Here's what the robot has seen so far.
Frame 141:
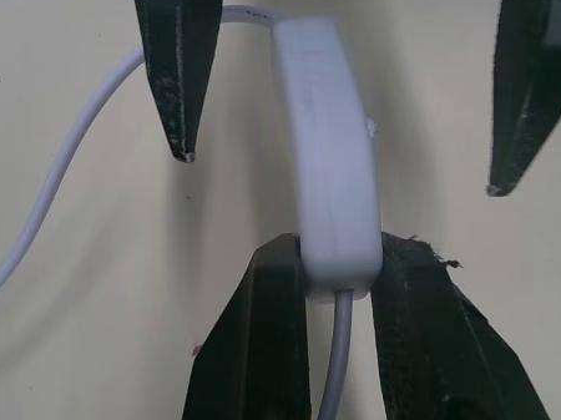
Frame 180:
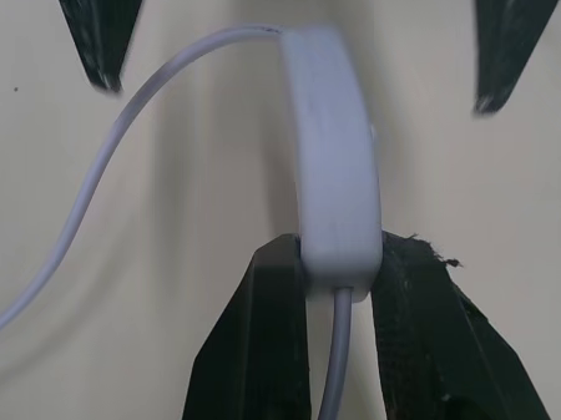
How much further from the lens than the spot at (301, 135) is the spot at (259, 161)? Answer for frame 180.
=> 4.1 in
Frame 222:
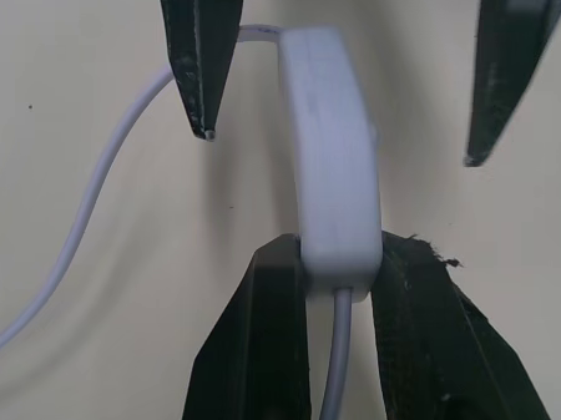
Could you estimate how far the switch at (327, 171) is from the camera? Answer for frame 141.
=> 3.2 in
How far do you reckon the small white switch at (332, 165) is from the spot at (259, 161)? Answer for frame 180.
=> 4.3 in
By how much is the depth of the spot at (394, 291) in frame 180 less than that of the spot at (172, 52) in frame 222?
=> 0.9 in
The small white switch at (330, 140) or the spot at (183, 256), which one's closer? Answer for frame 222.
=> The small white switch at (330, 140)
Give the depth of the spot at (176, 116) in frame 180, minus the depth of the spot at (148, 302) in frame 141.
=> 1.7 in
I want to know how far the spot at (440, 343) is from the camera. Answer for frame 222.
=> 2.5 in
